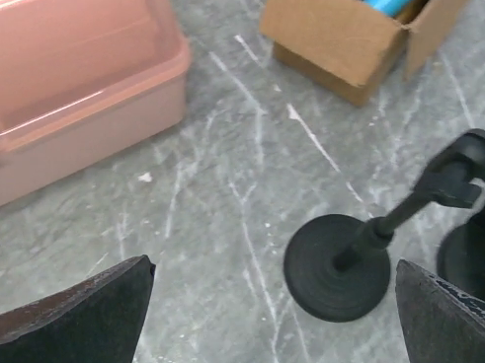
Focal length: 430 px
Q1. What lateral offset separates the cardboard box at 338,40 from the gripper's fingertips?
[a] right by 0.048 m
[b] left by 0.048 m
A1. [a]

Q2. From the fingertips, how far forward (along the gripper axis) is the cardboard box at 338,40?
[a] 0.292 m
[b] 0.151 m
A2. [a]

